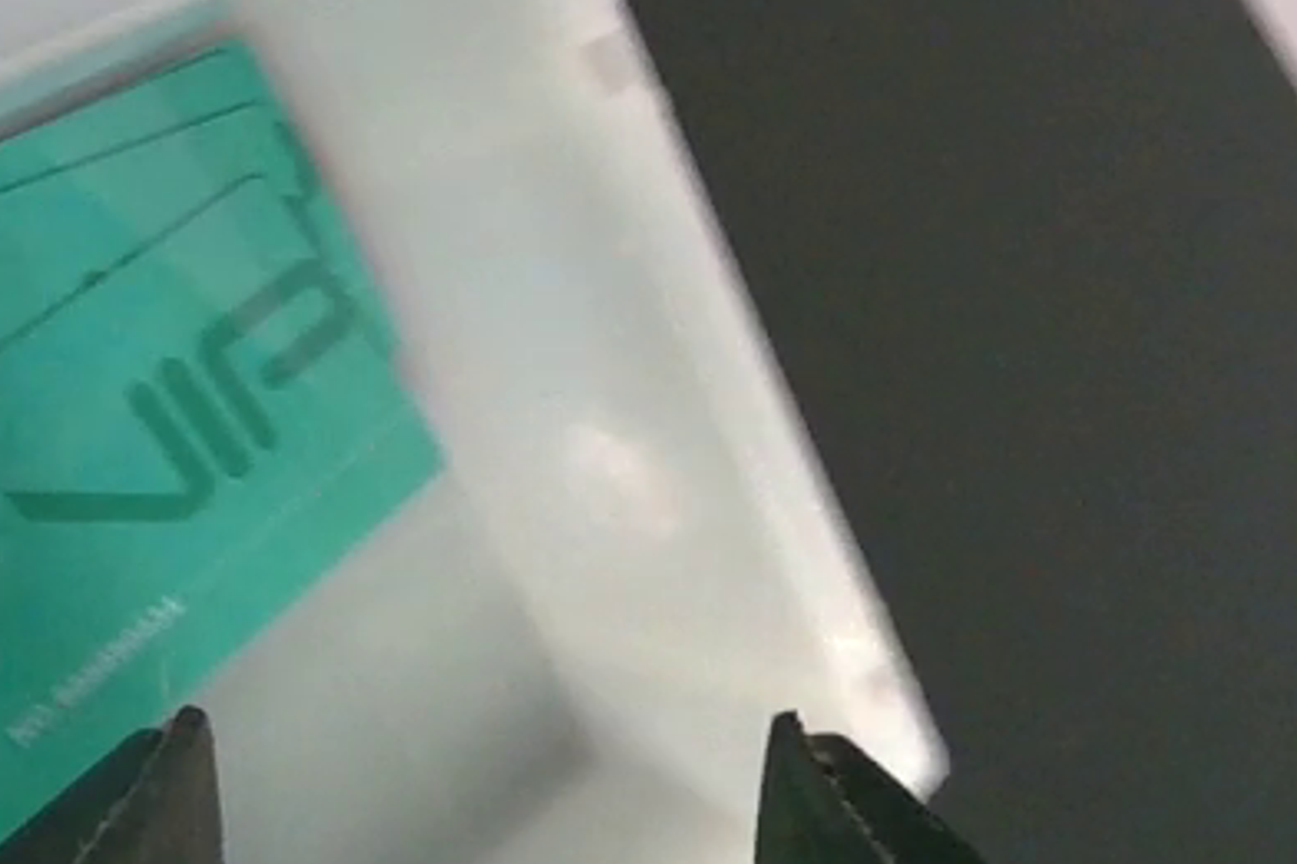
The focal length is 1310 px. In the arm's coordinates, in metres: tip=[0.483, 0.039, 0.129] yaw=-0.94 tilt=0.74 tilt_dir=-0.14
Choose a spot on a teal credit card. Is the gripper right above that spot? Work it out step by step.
Teal credit card: at (28, 571)
Spot straight below the gripper: (101, 617)
Error right in the image ≈ -0.010 m
Error up in the image ≈ 0.007 m
Image right, in the arm's axes = (cos(yaw), sin(yaw)) = (cos(-0.94), sin(-0.94)) = (0.590, -0.808)
Image up, in the arm's axes = (-sin(yaw), cos(yaw)) = (0.808, 0.590)
Move = error right × image right + error up × image up = -0.010 × (0.590, -0.808) + 0.007 × (0.808, 0.590) = (0.000, 0.012) m
Goal = tip + move = (0.483, 0.039) + (0.000, 0.012) = (0.483, 0.051) m
Length of the move = √(0.000² + 0.012²) = 0.012 m
Lined up (within 0.02 m)? 0.012 < 0.02, so yes
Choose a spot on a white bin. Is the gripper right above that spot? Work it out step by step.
White bin: at (491, 743)
Spot straight below the gripper: (101, 617)
Error right in the image ≈ 0.072 m
Error up in the image ≈ -0.028 m
Image right, in the arm's axes = (cos(yaw), sin(yaw)) = (cos(-0.94), sin(-0.94)) = (0.590, -0.808)
Image up, in the arm's axes = (-sin(yaw), cos(yaw)) = (0.808, 0.590)
Move = error right × image right + error up × image up = 0.072 × (0.590, -0.808) + (-0.028) × (0.808, 0.590) = (0.020, -0.075) m
Goal = tip + move = (0.483, 0.039) + (0.020, -0.075) = (0.503, -0.036) m
Length of the move = √(0.020² + (-0.075)²) = 0.078 m
Lined up (within 0.02 m)? 0.078 ≥ 0.02, so no
